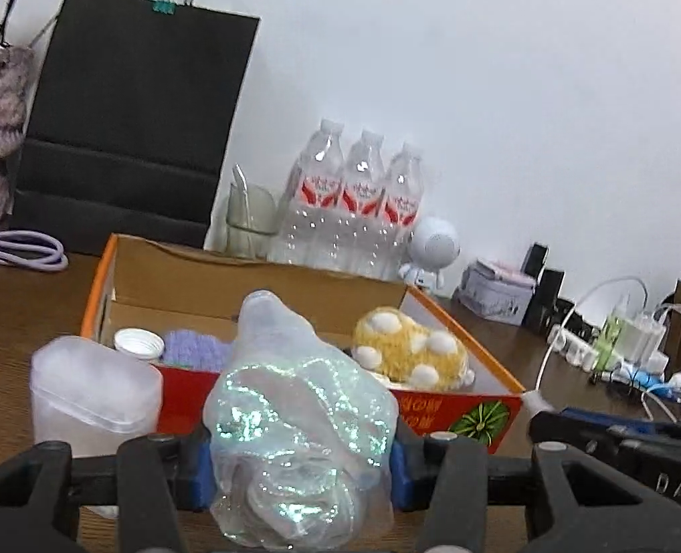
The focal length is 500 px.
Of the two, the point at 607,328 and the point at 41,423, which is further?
the point at 607,328

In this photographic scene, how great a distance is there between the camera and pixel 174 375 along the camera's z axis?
26.1 cm

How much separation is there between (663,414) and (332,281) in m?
0.53

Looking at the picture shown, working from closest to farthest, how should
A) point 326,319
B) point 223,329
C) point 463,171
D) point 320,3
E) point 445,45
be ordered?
point 223,329 → point 326,319 → point 320,3 → point 445,45 → point 463,171

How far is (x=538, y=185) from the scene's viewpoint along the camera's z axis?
0.81 metres

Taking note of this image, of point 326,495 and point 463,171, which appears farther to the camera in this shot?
point 463,171

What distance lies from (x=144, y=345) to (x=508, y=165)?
25.37 inches

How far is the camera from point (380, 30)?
2.161 feet

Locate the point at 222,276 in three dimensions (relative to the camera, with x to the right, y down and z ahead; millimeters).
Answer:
(-115, 0, 480)

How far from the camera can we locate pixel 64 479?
0.08 meters

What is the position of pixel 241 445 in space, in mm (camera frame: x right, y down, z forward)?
(-23, 40, 111)

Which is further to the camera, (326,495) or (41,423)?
(41,423)

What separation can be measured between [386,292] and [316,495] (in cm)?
44.5

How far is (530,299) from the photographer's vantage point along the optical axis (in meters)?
0.80

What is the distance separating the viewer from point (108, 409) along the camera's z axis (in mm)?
204

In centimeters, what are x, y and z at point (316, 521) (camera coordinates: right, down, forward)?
(-0.5, 5.8, 10.9)

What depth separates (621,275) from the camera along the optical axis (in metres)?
0.93

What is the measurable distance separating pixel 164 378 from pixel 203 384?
0.02 m

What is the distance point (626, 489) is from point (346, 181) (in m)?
0.63

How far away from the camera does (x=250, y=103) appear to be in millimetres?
657

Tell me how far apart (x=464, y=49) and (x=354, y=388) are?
28.09 inches

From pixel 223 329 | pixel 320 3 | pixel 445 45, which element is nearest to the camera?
pixel 223 329

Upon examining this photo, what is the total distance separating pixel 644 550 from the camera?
0.05m
